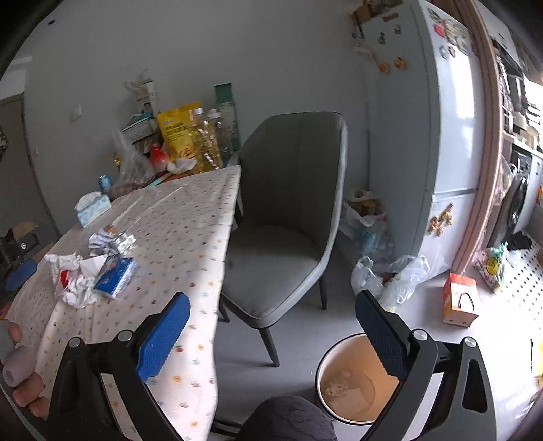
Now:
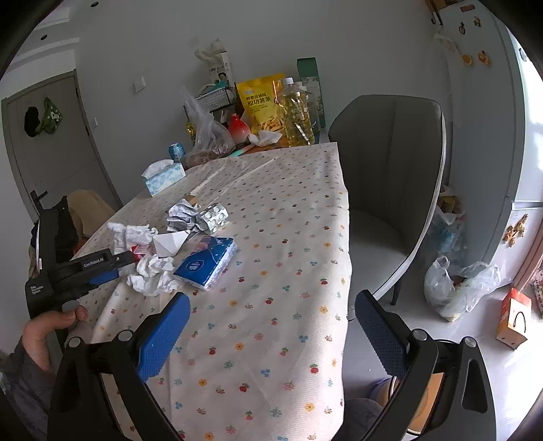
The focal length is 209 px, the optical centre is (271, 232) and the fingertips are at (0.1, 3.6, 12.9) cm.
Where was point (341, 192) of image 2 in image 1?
[226, 211]
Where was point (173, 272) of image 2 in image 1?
[93, 288]
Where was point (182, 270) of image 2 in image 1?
[98, 285]
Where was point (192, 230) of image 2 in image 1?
[109, 254]
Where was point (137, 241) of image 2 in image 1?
[68, 267]
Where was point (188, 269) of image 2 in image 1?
[102, 283]
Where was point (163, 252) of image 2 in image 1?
[88, 274]
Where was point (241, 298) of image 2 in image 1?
[137, 301]
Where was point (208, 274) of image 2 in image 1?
[114, 286]
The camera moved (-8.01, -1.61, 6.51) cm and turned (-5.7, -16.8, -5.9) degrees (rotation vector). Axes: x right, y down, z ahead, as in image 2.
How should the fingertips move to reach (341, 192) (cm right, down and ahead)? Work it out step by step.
Match in image 1: (226, 211)
Lens distortion: too large to triangulate
Estimated depth ≈ 33.8 cm
Right of the camera ≈ 11.9 cm
Down from the camera ≈ -6.8 cm
From the fingertips = (right, down, depth) - fingertips = (11.9, -6.8, 33.8) - (0.1, 3.6, 12.9) = (11.8, -10.4, 20.9) cm
Between the fingers? no
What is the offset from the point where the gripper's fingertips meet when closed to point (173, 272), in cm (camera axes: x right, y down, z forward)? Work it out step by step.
Match in image 1: (93, 288)
Lens distortion: too large to triangulate
Estimated depth ≈ 24.0 cm
Right of the camera ≈ -12.4 cm
Down from the camera ≈ 5.1 cm
From the fingertips = (right, down, depth) - fingertips = (-12.4, 5.1, 24.0) - (0.1, 3.6, 12.9) = (-12.5, 1.5, 11.1) cm
Between the fingers? no
